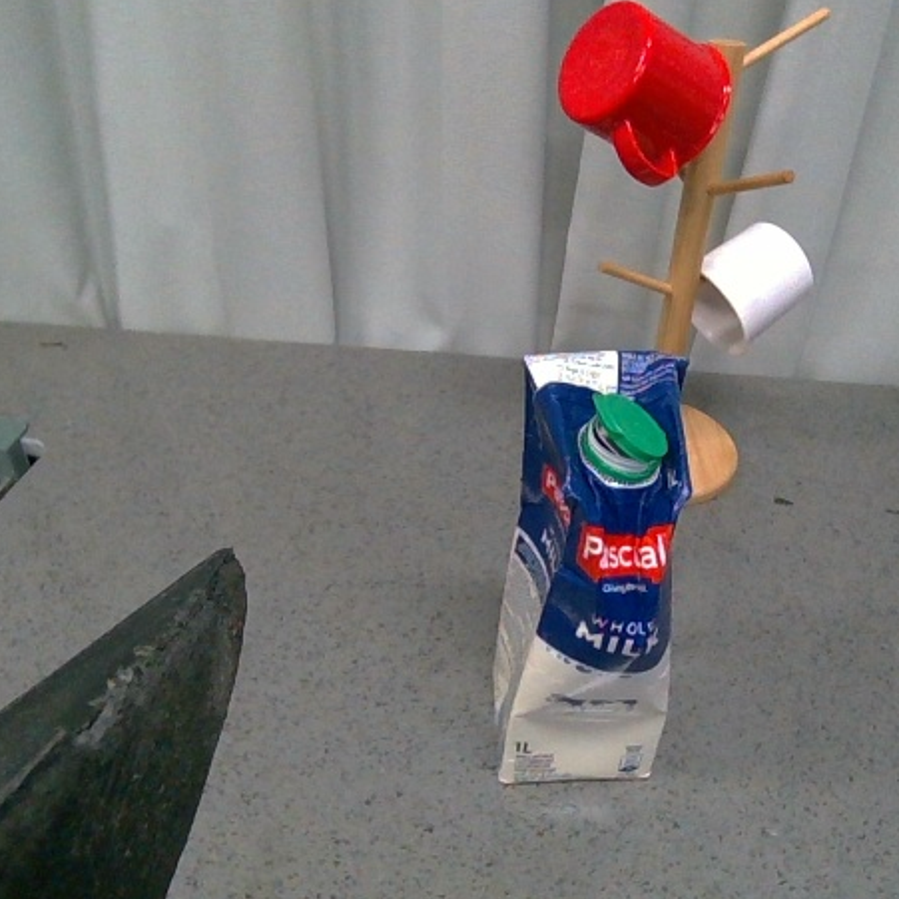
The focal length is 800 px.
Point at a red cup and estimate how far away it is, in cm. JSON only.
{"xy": [650, 88], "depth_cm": 40.7}
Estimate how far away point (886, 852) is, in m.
0.361
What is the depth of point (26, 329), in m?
0.729
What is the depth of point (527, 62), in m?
0.590
